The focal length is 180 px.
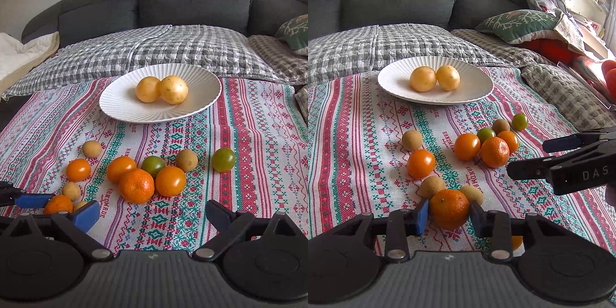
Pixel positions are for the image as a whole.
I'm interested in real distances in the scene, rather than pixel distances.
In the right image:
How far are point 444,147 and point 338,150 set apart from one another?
0.145 meters

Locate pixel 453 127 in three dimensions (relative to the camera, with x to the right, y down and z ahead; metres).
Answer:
(-0.013, -0.040, 0.268)

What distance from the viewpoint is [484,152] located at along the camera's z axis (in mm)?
214

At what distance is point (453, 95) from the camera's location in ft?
1.047

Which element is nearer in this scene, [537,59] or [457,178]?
[457,178]

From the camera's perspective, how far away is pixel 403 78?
1.024ft

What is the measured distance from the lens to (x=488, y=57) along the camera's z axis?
0.444 metres

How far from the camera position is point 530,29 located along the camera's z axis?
1.610 ft

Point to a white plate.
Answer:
[397,87]

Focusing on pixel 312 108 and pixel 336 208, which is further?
pixel 312 108

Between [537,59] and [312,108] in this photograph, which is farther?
[537,59]

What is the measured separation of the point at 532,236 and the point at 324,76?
46.1cm

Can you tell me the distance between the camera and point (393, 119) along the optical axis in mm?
253

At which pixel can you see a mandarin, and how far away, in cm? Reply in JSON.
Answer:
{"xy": [449, 208], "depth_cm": 13.1}

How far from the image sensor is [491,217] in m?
0.104

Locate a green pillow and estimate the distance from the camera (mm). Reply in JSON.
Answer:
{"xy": [515, 21], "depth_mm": 506}

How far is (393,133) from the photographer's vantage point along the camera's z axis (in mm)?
234

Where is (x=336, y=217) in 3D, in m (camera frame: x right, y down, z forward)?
(-0.127, 0.064, 0.137)

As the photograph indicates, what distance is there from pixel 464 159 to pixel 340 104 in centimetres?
24.2

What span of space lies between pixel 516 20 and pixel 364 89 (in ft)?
1.954
